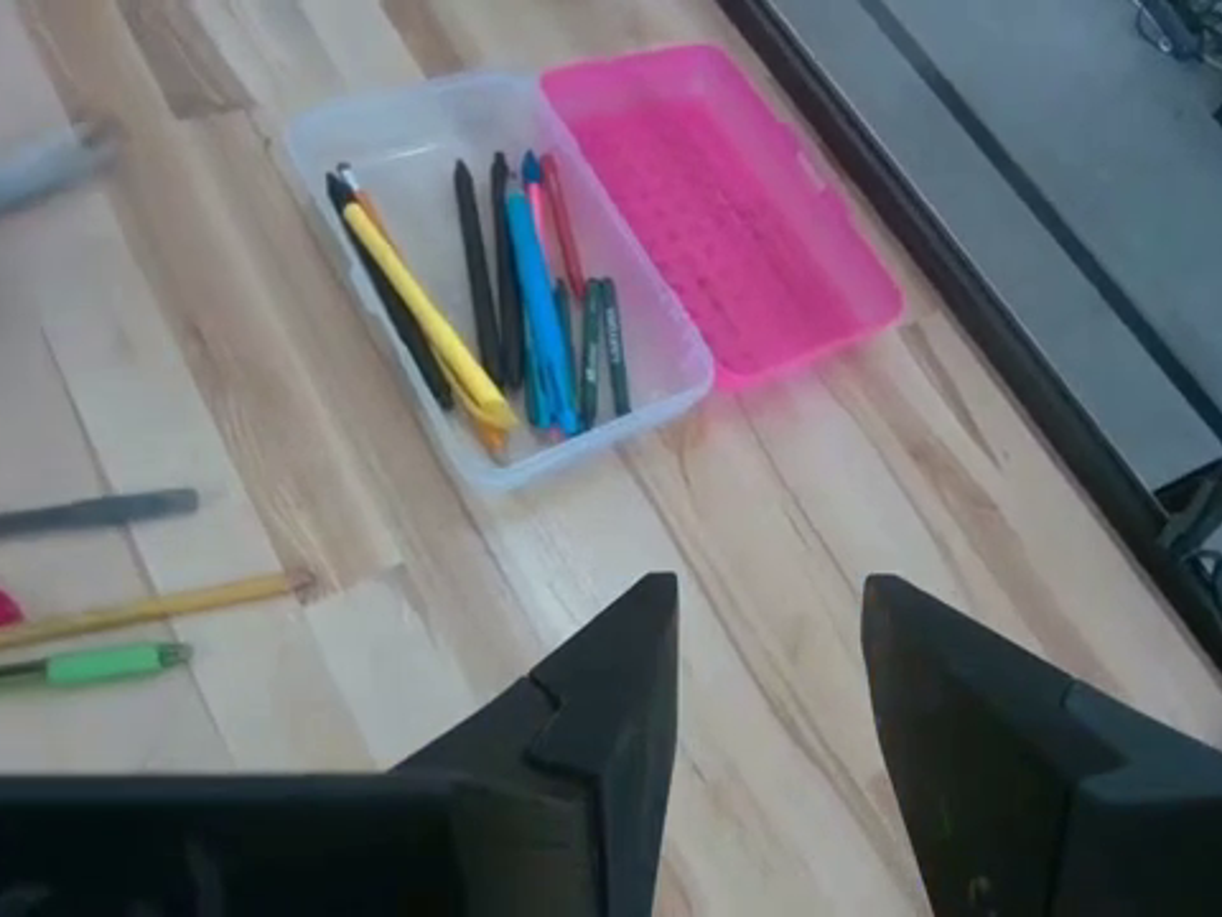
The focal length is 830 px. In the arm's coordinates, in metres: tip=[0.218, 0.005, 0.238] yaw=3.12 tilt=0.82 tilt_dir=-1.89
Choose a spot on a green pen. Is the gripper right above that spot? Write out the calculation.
Green pen: pixel (90, 666)
Going straight down, the gripper lands at: (526, 760)
Error right in the picture ≈ -0.163 m
Error up in the picture ≈ 0.027 m
Picture right, in the arm's axes = (cos(yaw), sin(yaw)) = (cos(3.12), sin(3.12)) = (-1.000, 0.022)
Picture up, in the arm's axes = (-sin(yaw), cos(yaw)) = (-0.022, -1.000)
Move = error right × picture right + error up × picture up = -0.163 × (-1.000, 0.022) + 0.027 × (-0.022, -1.000) = (0.162, -0.031) m
New position = tip + move = (0.218, 0.005) + (0.162, -0.031) = (0.380, -0.026) m
Distance to move = √(0.162² + (-0.031)²) = 0.165 m
Lined up (within 0.02 m)? 0.165 ≥ 0.02, so no
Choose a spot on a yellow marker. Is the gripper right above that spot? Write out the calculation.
Yellow marker: pixel (484, 403)
Going straight down, the gripper lands at: (526, 760)
Error right in the picture ≈ -0.032 m
Error up in the picture ≈ 0.152 m
Picture right, in the arm's axes = (cos(yaw), sin(yaw)) = (cos(3.12), sin(3.12)) = (-1.000, 0.022)
Picture up, in the arm's axes = (-sin(yaw), cos(yaw)) = (-0.022, -1.000)
Move = error right × picture right + error up × picture up = -0.032 × (-1.000, 0.022) + 0.152 × (-0.022, -1.000) = (0.029, -0.153) m
New position = tip + move = (0.218, 0.005) + (0.029, -0.153) = (0.247, -0.148) m
Distance to move = √(0.029² + (-0.153)²) = 0.156 m
Lined up (within 0.02 m)? 0.156 ≥ 0.02, so no
